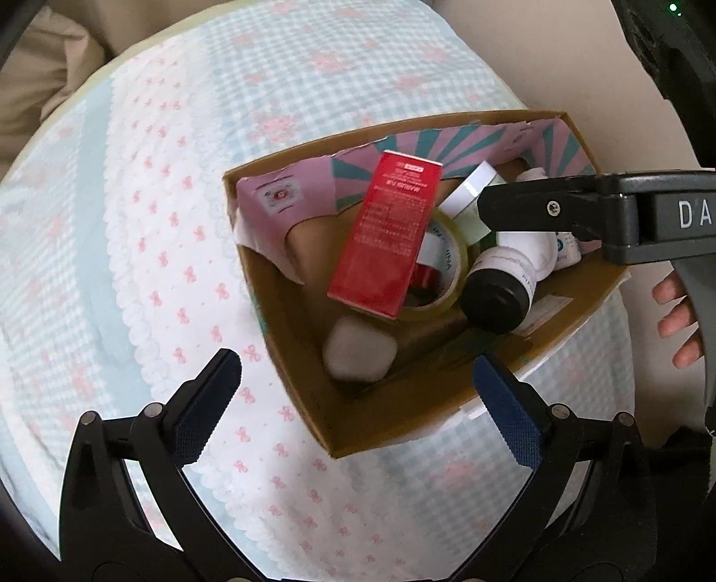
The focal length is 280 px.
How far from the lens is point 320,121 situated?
0.779 ft

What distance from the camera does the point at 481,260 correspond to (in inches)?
7.14

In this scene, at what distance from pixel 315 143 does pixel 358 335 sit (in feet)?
0.42

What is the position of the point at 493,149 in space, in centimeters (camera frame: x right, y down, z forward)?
(12.4, -11.7, 20.9)

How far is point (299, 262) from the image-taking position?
212 mm

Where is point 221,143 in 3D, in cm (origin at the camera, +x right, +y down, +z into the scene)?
(-13.6, -13.5, 22.7)

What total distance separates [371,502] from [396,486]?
28 mm

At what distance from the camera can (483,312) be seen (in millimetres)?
179

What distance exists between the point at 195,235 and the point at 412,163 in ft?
0.62

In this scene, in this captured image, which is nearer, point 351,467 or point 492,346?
point 492,346

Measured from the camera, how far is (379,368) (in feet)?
0.62

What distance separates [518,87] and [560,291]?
0.52m

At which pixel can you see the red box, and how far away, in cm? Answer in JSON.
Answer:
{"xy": [385, 237], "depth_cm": 14.4}

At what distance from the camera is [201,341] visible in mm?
201

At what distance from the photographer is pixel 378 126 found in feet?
0.48

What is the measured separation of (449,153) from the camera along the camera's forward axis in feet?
0.65

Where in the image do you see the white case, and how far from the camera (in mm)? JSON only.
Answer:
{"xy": [360, 352], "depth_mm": 185}

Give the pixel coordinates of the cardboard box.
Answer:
(287, 314)

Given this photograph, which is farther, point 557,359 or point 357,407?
point 557,359

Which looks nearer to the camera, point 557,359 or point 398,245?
point 398,245
